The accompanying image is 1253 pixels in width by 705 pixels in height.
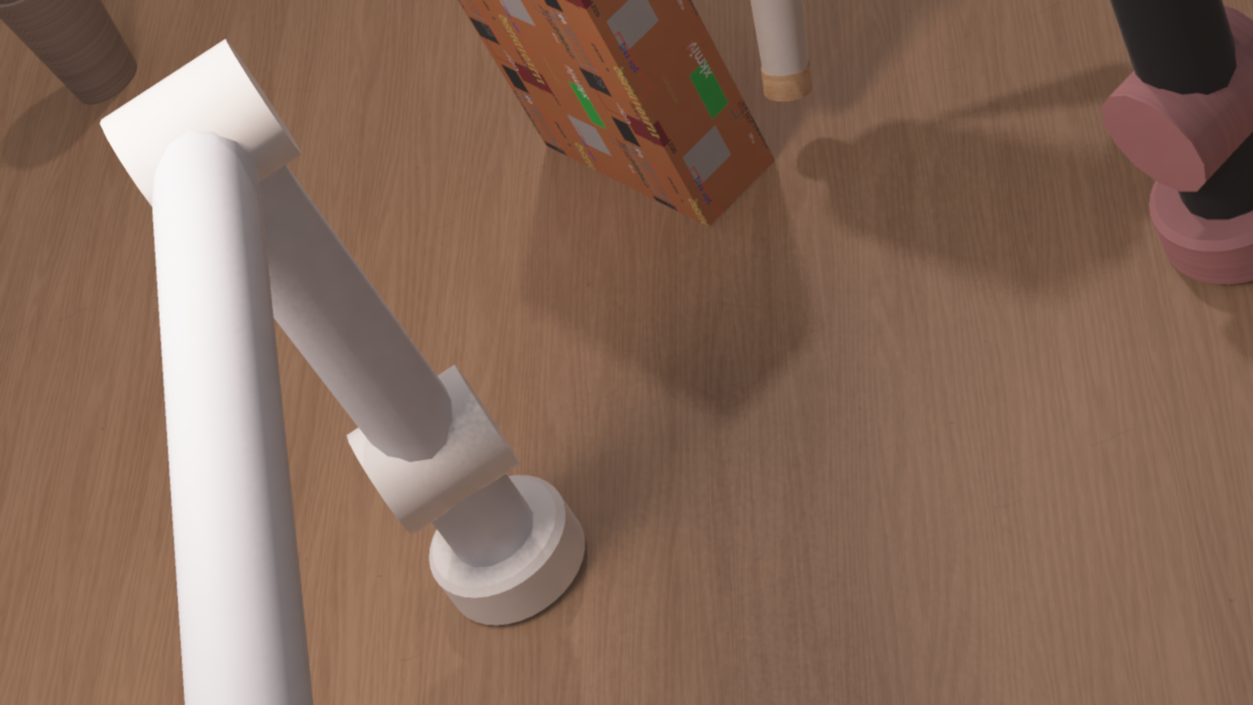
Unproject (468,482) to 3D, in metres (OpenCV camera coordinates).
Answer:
(-0.085, 0.069, 1.387)

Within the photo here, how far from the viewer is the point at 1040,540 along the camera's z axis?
1342mm

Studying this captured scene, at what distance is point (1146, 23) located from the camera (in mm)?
1288

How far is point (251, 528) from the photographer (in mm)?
1049

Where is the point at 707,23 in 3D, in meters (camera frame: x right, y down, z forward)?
(0.054, -0.220, 1.736)

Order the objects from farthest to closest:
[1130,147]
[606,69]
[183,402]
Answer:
1. [606,69]
2. [1130,147]
3. [183,402]

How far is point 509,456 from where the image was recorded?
1389 mm

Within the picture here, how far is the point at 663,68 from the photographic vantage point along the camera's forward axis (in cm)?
153.1

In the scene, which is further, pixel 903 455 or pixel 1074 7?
pixel 1074 7

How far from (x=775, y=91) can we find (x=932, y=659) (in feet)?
1.356

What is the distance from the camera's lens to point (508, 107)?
69.50 inches

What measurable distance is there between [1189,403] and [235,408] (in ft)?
1.752

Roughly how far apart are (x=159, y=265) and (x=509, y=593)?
1.151ft

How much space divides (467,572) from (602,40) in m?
0.315

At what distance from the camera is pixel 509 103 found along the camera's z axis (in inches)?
69.59

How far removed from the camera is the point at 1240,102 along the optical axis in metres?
1.327

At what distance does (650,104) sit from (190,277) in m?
0.462

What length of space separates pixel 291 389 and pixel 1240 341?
615 mm

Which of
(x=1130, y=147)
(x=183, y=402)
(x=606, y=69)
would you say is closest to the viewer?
(x=183, y=402)

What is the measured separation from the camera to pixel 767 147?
1.610 meters

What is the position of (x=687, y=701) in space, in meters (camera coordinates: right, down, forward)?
(0.032, 0.184, 1.367)

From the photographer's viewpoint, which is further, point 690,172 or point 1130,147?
point 690,172

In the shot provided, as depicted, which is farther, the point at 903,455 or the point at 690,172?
the point at 690,172
